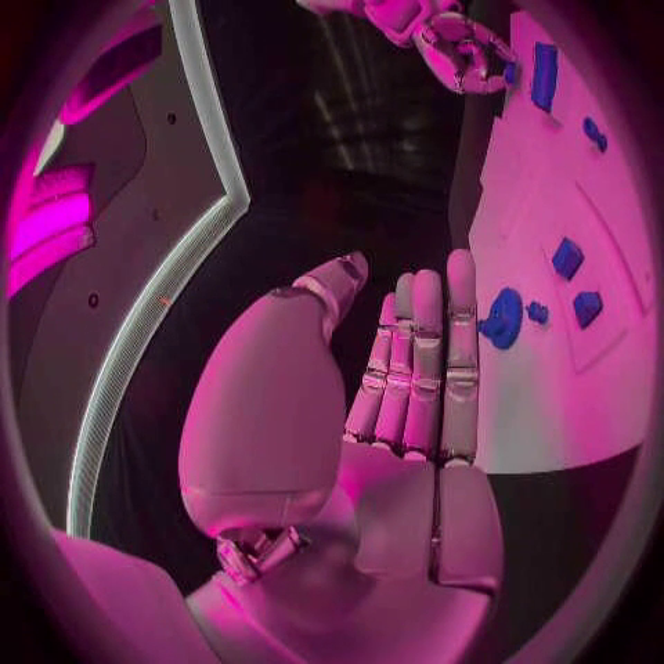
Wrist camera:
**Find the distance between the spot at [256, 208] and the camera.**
1.125 meters

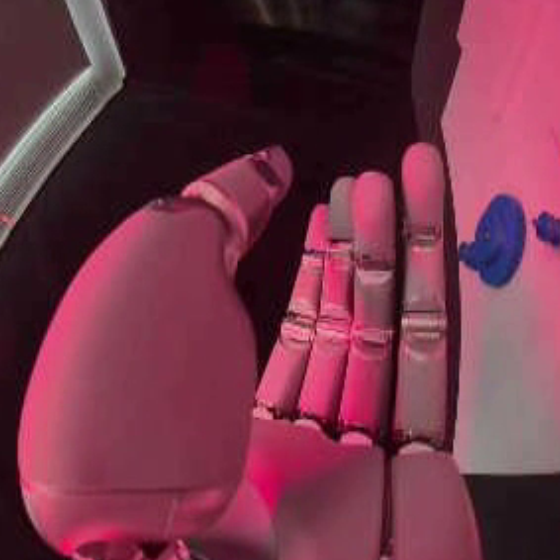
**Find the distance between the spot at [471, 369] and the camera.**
0.215 meters

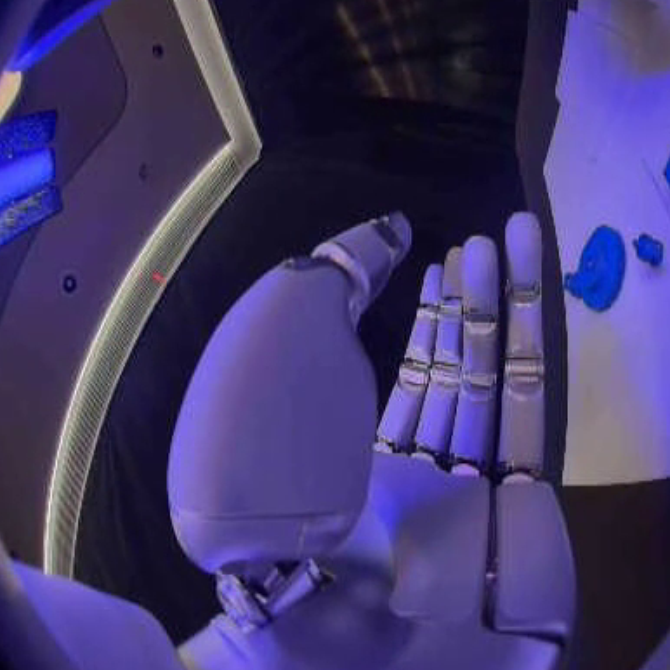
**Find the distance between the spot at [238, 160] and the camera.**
1.140 meters

